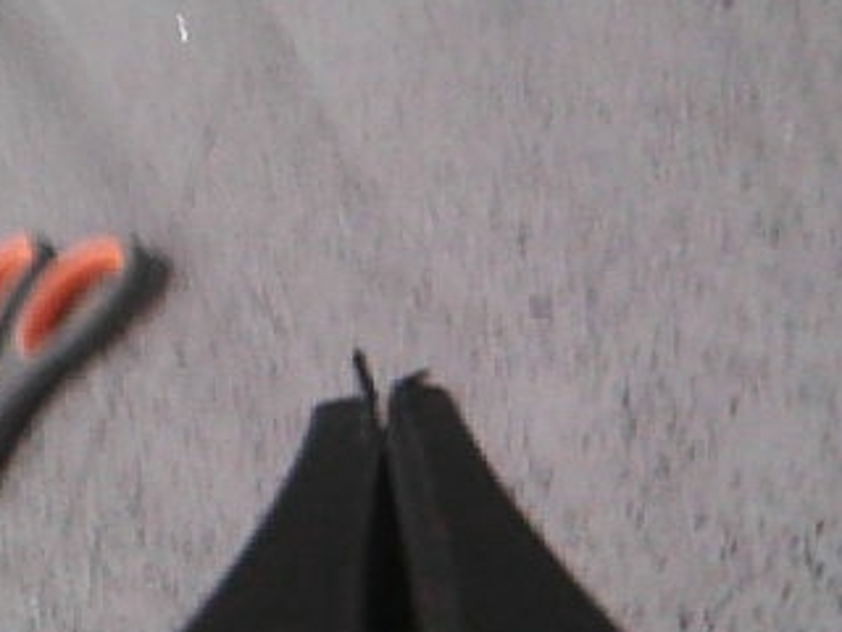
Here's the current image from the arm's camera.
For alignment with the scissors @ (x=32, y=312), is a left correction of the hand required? yes
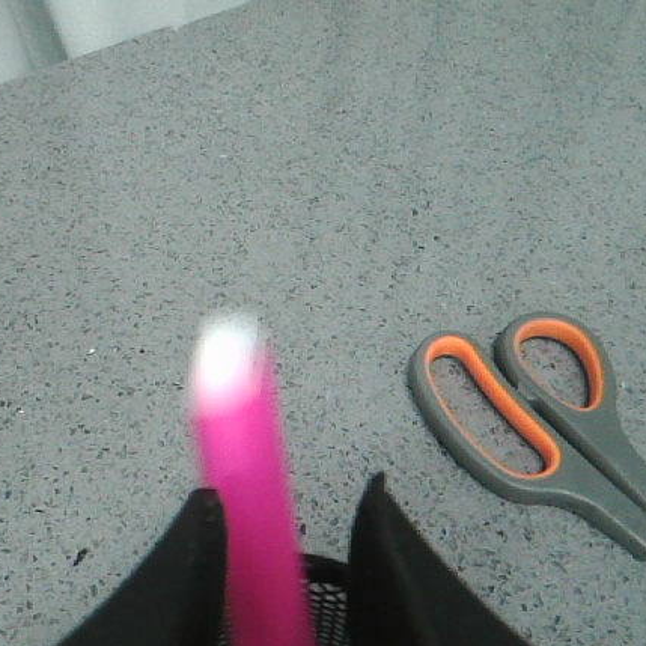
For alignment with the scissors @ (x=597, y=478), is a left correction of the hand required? no
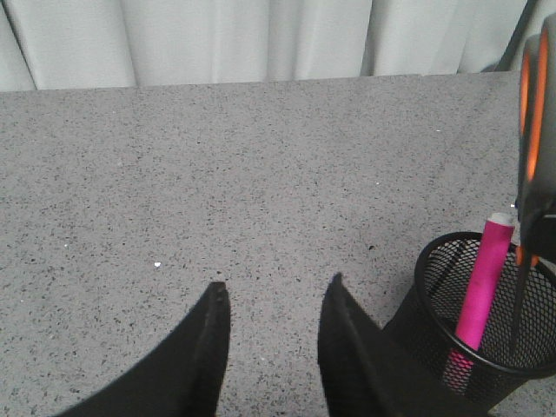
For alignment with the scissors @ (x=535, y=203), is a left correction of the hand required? no
